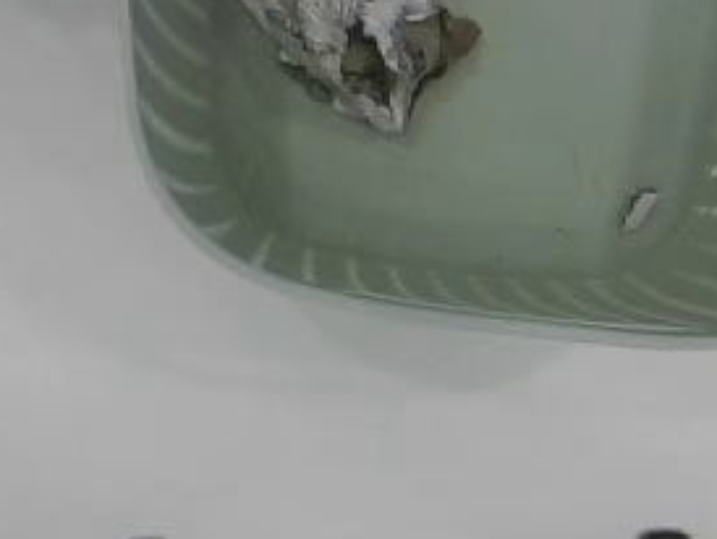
Question: How far would I have to move to get from pixel (302, 22) to pixel (378, 74) in a straight line? [millimetres] Roughly is fine.
Answer: approx 24 millimeters

Question: Estimate depth: pixel (660, 215). [millimetres] Roughly is fine.
Answer: It's about 320 millimeters away.

Question: Tell me the distance between the camera and pixel (378, 74). [millimetres] Roughly is fine.
Answer: 298 millimeters from the camera.

Question: what depth is pixel (61, 535) at
[millimetres] Roughly is fine.
Answer: It's about 305 millimeters away.

Question: Tell me which of pixel (197, 215) and pixel (302, 22) sits nearer to the lens.
Answer: Should be pixel (197, 215).

Question: Find the distance between pixel (124, 221) and the camera. [millimetres] Roughly is fine.
Answer: Estimated at 312 millimeters.

Question: How far is pixel (35, 503) from where the picture was taken? [millimetres] Roughly is fine.
Answer: 305 millimeters or so.

